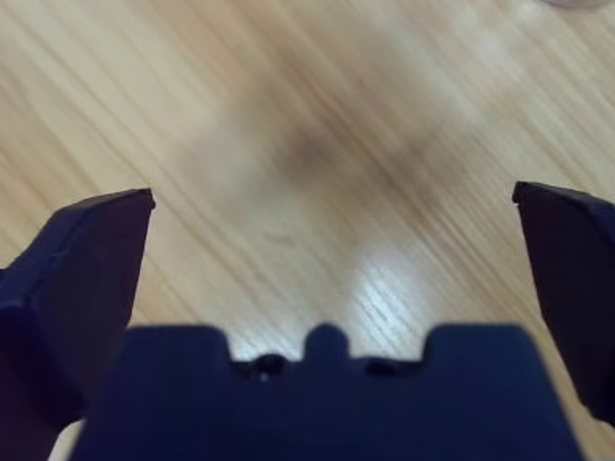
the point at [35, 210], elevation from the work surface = 0 mm
